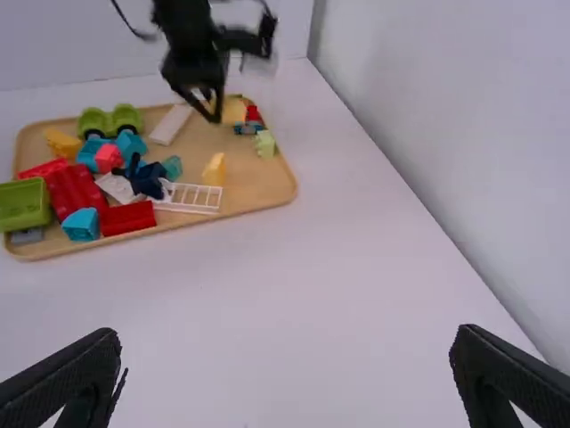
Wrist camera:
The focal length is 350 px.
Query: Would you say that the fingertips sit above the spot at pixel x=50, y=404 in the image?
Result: yes
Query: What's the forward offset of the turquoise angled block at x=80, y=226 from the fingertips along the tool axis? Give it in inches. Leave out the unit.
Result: 11.4
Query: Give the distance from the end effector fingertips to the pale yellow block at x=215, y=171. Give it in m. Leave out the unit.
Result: 0.416
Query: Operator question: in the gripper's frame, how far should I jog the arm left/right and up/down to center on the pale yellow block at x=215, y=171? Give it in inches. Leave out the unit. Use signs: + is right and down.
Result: (-4.0, 3.2)
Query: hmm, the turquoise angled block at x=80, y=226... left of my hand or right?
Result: left
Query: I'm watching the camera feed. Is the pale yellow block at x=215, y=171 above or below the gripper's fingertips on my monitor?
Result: above
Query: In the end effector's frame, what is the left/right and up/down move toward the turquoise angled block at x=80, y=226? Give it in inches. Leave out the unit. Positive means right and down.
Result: (-9.6, 4.5)
